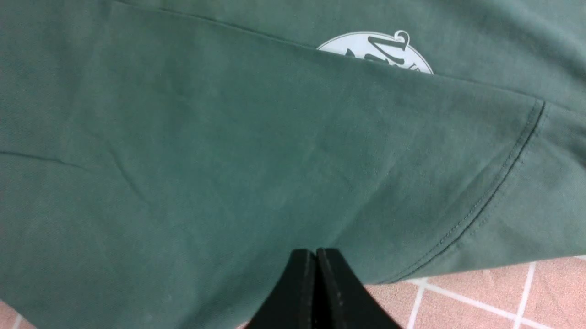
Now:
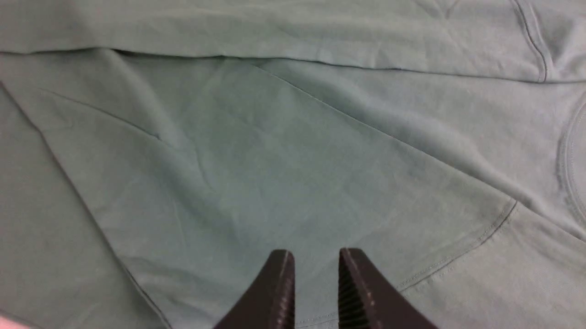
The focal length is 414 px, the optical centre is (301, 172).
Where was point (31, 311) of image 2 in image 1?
out of view
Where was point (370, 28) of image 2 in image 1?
out of view
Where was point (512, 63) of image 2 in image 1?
out of view
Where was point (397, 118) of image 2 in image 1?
out of view
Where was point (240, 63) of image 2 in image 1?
out of view
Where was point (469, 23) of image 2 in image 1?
out of view
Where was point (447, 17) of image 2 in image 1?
out of view
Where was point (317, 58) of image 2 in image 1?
out of view
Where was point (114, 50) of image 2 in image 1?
out of view
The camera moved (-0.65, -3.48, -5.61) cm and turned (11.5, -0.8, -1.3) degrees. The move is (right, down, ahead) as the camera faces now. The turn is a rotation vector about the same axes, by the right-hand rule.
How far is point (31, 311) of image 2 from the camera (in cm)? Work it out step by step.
Match in image 1: out of view, so can't triangulate
Depth by eye ≈ 29.1 cm
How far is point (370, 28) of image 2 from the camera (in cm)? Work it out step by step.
Match in image 1: out of view, so can't triangulate
Depth by eye ≈ 35.7 cm
